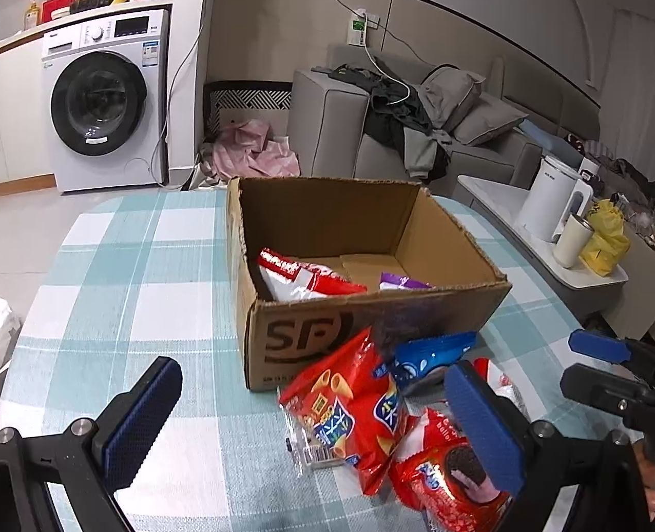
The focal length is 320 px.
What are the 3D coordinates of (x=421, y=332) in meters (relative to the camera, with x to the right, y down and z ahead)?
(0.088, 0.062, 0.282)

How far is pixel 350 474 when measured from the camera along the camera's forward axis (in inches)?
9.23

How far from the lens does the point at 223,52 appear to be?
6.283 ft

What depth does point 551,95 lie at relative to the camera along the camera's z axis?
8.219ft

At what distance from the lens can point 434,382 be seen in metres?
0.29

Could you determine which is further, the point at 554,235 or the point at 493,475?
the point at 554,235

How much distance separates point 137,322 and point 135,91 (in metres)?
1.70

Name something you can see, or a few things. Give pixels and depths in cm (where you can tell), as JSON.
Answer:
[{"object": "red corn-snack bag", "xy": [347, 418], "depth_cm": 20.7}, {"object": "red cookie bag", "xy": [450, 481]}, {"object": "blue bag", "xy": [429, 357], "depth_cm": 26.6}, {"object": "teal checked tablecloth", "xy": [136, 296], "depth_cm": 34.3}, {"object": "purple packet", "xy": [400, 281]}, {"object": "kettle", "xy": [552, 199], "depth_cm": 89.0}]

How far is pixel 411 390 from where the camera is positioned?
0.28 metres

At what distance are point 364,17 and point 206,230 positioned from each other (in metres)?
2.48

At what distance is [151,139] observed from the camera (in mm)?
1620

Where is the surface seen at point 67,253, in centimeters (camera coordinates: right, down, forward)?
(-40.3, -2.2, 36.8)

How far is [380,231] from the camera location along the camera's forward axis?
0.43m

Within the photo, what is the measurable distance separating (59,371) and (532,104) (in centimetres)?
387.7

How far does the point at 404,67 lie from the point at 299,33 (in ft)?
2.93

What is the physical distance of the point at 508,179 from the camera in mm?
2005

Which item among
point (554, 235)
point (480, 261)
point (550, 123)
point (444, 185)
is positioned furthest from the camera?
point (550, 123)

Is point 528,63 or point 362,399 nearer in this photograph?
point 362,399
